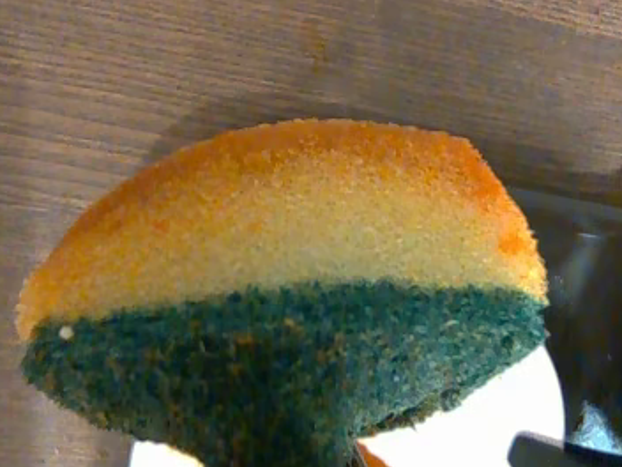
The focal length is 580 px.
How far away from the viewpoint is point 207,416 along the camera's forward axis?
0.07 meters

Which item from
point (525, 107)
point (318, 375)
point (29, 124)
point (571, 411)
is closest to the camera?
point (318, 375)

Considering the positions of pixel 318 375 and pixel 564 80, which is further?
pixel 564 80

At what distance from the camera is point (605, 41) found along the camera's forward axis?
0.24m

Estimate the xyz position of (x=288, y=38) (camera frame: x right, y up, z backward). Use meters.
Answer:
(-0.009, 0.075, -0.219)

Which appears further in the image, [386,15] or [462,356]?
[386,15]

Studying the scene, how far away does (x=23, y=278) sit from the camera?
220mm

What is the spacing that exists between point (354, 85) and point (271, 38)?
0.04 meters

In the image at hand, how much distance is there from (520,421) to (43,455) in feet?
0.71

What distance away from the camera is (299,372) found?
6.7 cm

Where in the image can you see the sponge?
(281, 298)

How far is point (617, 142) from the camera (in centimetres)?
25.6

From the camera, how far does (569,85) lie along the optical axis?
24.6 cm

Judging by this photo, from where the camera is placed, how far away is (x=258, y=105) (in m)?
0.22

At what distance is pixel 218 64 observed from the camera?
0.22 m

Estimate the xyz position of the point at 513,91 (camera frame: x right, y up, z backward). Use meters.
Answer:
(0.084, 0.059, -0.241)

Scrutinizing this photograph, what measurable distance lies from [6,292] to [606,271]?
0.855 feet

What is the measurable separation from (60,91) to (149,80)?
0.03 meters
